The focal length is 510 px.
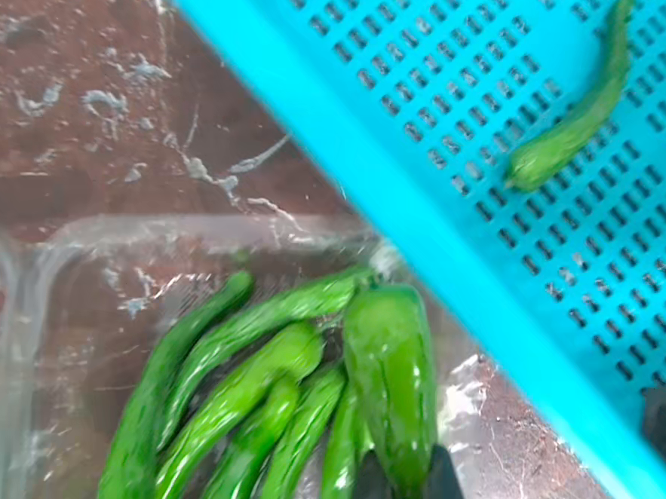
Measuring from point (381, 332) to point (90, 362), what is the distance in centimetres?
16.8

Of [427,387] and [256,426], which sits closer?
[427,387]

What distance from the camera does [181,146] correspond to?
220mm

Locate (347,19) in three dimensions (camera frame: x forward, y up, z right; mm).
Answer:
(217, 96, 7)

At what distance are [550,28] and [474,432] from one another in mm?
174

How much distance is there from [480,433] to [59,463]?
16.4 centimetres

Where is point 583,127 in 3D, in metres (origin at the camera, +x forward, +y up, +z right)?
(0.203, 0.049, 0.109)

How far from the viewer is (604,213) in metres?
0.215

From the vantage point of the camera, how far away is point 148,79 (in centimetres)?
22.0

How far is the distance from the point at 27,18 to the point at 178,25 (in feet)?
0.195

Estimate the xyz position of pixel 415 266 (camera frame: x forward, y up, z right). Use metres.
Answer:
(0.113, -0.003, 0.019)

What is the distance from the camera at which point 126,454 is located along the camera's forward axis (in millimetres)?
200

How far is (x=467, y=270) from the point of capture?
110 millimetres

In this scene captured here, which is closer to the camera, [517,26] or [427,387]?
[427,387]

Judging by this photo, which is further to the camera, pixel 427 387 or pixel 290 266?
pixel 290 266

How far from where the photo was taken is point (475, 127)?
21.6 cm

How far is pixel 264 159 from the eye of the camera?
22.1cm

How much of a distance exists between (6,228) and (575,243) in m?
0.234

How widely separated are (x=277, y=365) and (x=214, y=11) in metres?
0.126

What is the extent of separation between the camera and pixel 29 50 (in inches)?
8.67

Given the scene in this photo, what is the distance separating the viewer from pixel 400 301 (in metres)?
0.089
